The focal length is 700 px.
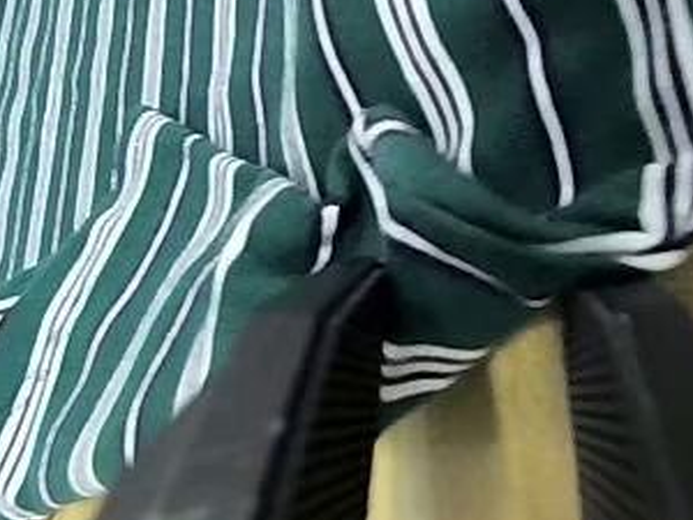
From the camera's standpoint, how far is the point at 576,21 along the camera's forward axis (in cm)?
9.5

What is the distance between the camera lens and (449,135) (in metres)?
0.106

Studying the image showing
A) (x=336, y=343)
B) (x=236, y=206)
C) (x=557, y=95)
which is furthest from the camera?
(x=236, y=206)

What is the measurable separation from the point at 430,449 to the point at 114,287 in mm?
96

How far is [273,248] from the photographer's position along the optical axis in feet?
0.436

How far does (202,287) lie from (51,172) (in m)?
0.127

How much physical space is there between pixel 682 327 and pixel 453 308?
0.031m

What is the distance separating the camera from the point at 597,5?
93 mm

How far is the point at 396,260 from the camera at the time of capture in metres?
0.094

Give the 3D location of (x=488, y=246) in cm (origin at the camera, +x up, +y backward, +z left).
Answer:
(0.2, -8.6, -1.8)

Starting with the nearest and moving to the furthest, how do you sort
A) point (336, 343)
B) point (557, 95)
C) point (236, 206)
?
point (336, 343), point (557, 95), point (236, 206)

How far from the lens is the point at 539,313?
0.296 ft

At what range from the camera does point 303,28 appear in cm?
14.6

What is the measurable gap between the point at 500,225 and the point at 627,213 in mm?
17

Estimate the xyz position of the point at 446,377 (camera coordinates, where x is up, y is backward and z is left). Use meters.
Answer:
(-0.017, -0.103, -0.015)

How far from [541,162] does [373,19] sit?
47mm

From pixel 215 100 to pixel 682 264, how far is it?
12.2 cm

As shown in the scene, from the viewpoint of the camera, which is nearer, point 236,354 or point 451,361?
point 236,354

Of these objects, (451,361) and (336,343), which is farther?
(451,361)

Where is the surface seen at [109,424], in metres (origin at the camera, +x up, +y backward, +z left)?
(-0.035, -0.166, 0.050)

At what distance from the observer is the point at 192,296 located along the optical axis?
5.98 inches

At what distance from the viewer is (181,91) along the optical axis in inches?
7.64

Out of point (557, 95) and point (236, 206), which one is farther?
point (236, 206)
